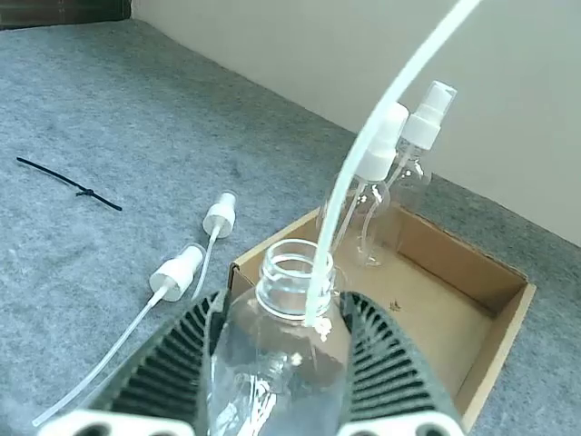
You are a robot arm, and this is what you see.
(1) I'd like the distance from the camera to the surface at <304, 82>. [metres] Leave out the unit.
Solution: 0.535
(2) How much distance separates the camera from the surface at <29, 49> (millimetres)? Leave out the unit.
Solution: 520
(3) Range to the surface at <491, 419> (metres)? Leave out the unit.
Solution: 0.247
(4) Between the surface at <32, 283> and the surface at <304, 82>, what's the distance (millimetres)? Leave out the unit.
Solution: 394
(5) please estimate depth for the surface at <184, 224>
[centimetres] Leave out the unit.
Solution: 32.5
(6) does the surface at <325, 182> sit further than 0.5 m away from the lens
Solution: No
